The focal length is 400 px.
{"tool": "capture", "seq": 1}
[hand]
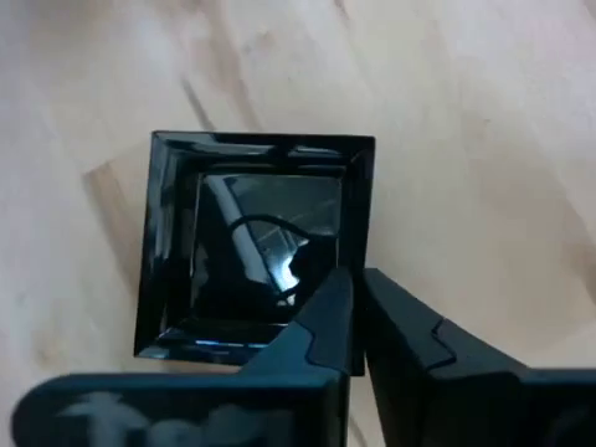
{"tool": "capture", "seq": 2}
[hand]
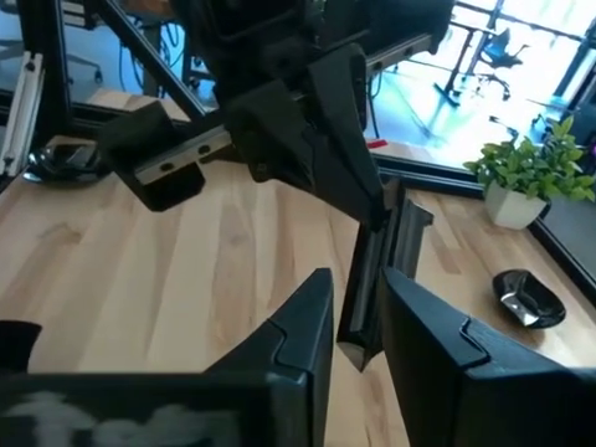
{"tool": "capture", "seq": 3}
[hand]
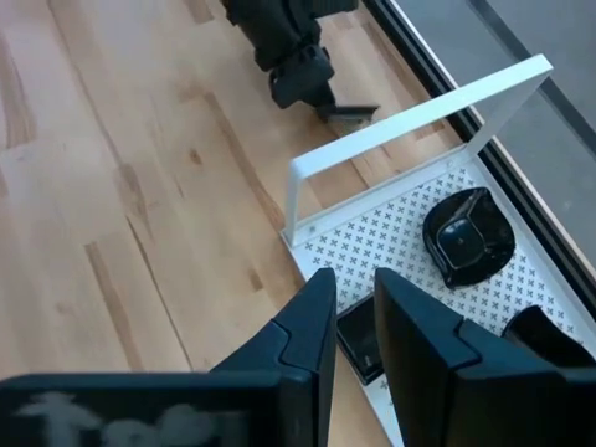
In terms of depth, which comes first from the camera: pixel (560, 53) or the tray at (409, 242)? The nearer one is the tray at (409, 242).
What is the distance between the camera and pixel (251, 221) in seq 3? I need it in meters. Somewhere near 0.405 meters.
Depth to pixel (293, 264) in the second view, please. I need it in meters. 0.456 meters.
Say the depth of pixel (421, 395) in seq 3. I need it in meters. Close to 0.072 meters.
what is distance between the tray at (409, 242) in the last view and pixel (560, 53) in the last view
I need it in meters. 1.774 meters or so.
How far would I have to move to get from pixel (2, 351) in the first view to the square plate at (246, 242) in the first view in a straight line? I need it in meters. 0.088 meters or so.
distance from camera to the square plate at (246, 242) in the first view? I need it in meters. I'd estimate 0.122 meters.
